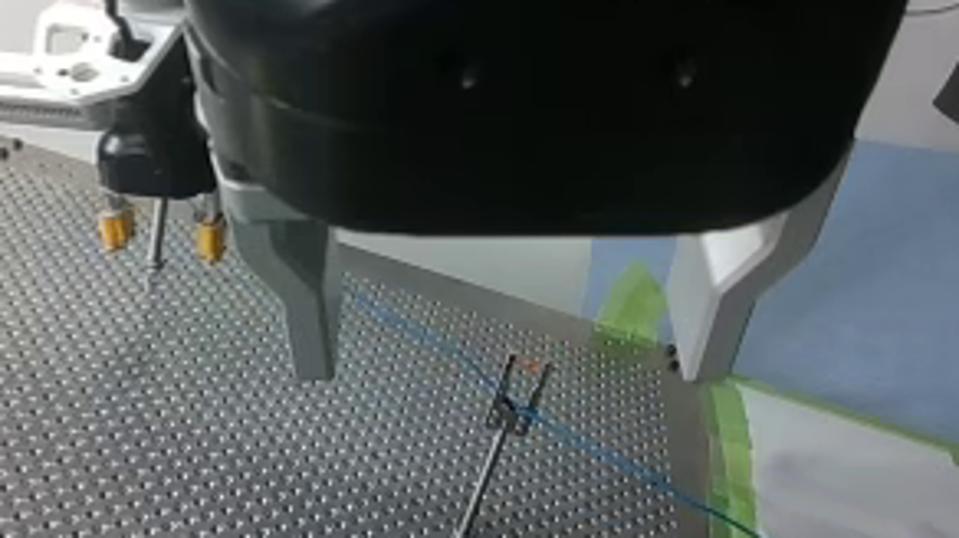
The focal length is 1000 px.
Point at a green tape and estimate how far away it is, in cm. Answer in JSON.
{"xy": [635, 303], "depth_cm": 109.5}
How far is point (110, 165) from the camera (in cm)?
61.6
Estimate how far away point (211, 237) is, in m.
0.66
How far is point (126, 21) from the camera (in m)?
0.54
